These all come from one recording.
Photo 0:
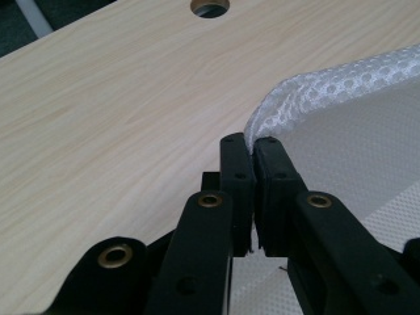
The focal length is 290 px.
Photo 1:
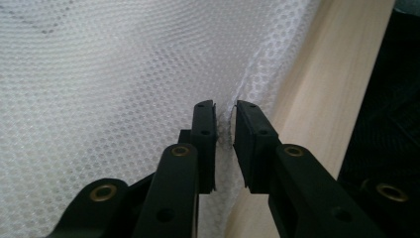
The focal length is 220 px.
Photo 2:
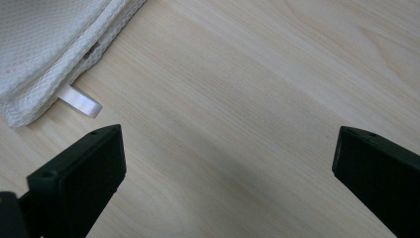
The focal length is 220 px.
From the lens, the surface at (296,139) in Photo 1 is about 13.9 cm away.
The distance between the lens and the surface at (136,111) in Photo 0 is 29.2 cm.
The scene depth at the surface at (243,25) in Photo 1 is 14.0 cm.
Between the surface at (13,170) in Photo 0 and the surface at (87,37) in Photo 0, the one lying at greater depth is the surface at (87,37) in Photo 0.
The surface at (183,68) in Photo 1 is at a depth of 13.6 cm.
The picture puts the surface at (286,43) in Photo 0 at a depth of 31.8 cm.
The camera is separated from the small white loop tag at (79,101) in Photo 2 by 15.7 cm.
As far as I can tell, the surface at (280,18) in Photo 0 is 33.6 cm from the camera.
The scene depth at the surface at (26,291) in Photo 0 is 22.7 cm.
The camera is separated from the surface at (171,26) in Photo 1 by 15.0 cm.
